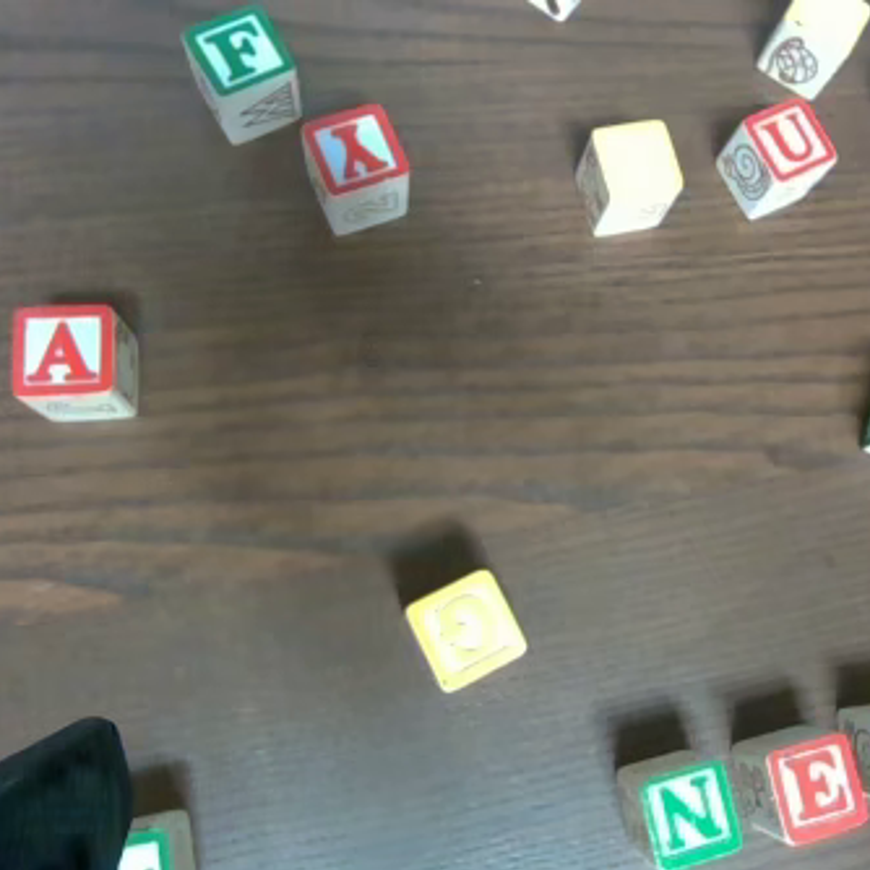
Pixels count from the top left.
(1) Is the yellow-faced cube seen at <467, 634> left or right of the gripper, and by how much?
Solution: Left: 1.9 centimetres.
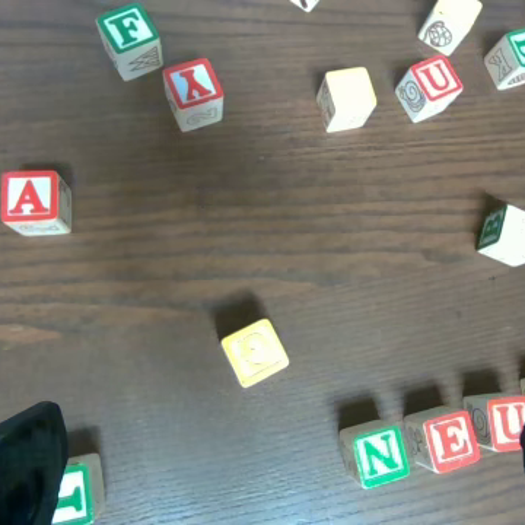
(2) Is the pale cube seen at <428, 89> left or right of the gripper, and by how much?
Solution: Right: 9.5 centimetres.
